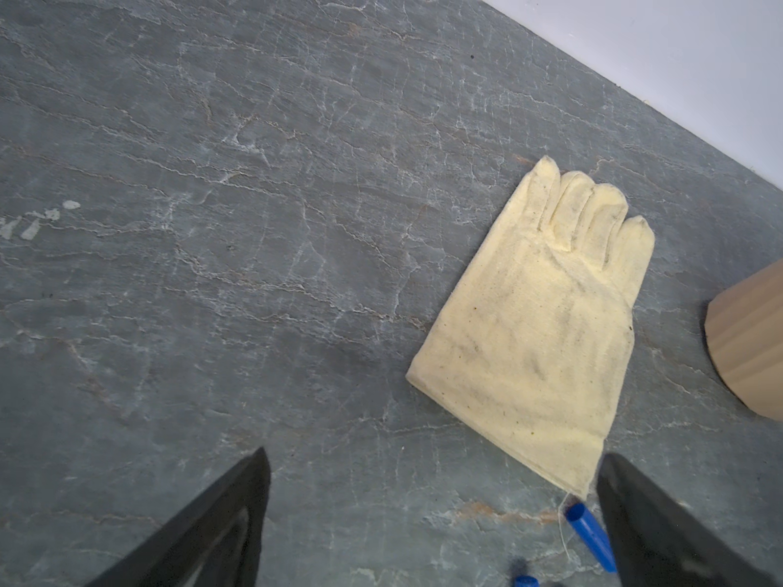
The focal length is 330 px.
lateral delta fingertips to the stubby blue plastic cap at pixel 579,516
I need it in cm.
Right by 9.3 cm.
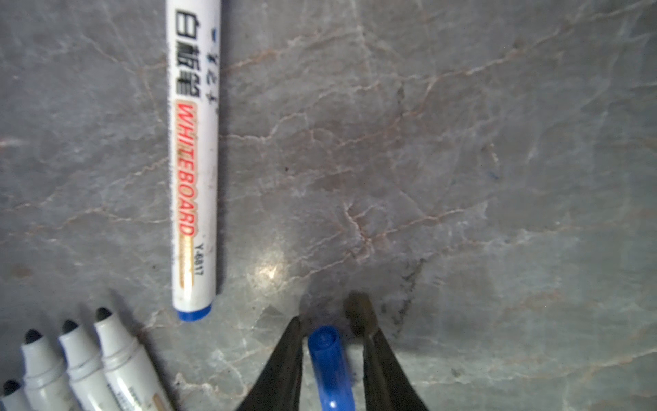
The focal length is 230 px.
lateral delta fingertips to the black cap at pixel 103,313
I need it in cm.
Left by 9.3 cm.
